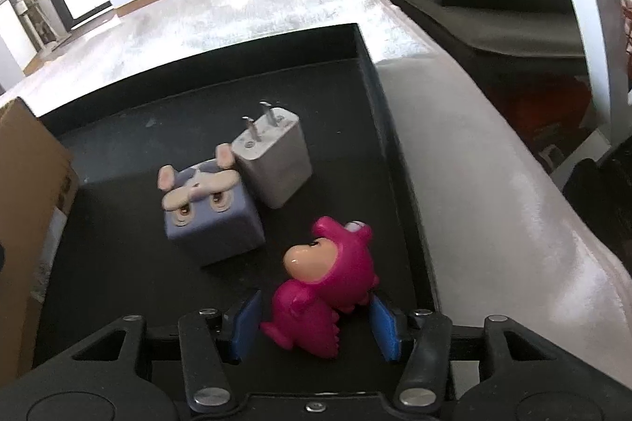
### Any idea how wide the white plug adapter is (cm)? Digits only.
3.7

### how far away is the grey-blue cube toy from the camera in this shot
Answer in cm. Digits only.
15.7

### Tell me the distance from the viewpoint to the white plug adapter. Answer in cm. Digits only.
17.6

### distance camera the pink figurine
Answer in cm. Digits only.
12.3

